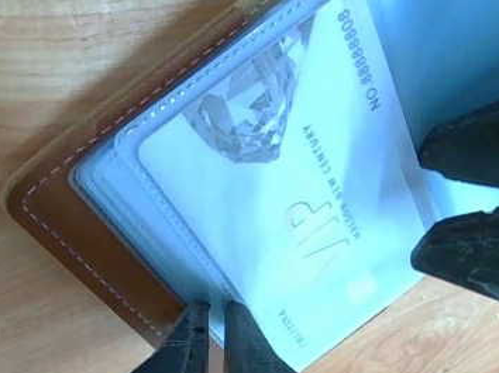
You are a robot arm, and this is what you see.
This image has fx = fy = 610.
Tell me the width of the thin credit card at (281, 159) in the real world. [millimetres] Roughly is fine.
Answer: 55
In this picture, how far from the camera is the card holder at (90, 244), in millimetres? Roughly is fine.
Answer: 128
